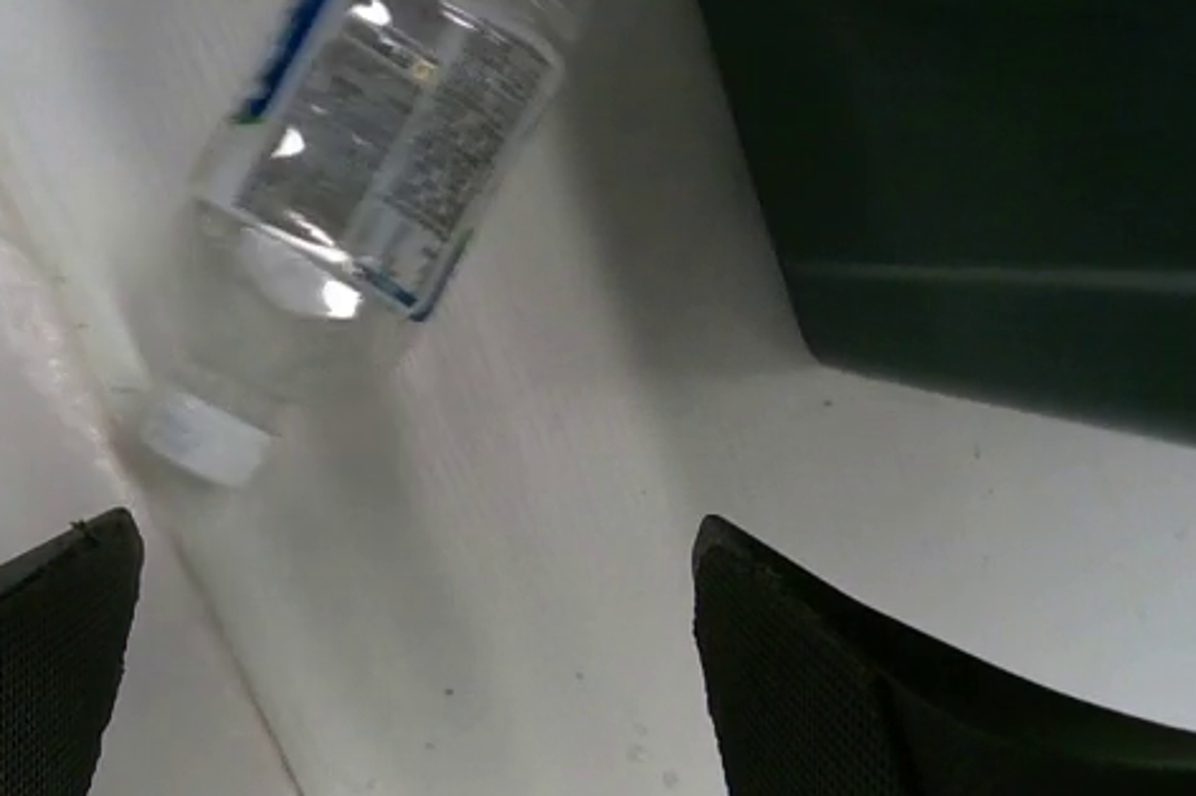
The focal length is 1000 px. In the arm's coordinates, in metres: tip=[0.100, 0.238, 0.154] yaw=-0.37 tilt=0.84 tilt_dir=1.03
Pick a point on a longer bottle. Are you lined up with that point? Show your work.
Longer bottle: at (343, 186)
Where the gripper would land if lowered straight down: (344, 455)
Offset right in the picture ≈ -0.006 m
Offset up in the picture ≈ 0.064 m
Picture right, in the arm's axes = (cos(yaw), sin(yaw)) = (cos(-0.37), sin(-0.37)) = (0.932, -0.362)
Picture up, in the arm's axes = (-sin(yaw), cos(yaw)) = (0.362, 0.932)
Move = offset right * picture right + offset up * picture up = -0.006 * (0.932, -0.362) + 0.064 * (0.362, 0.932) = (0.018, 0.062) m
New position = tip + move = (0.100, 0.238) + (0.018, 0.062) = (0.118, 0.300) m
Length of the move = sqrt(0.018^2 + 0.062^2) = 0.065 m
Lined up (within 0.02 m)? 0.065 >= 0.02, so no
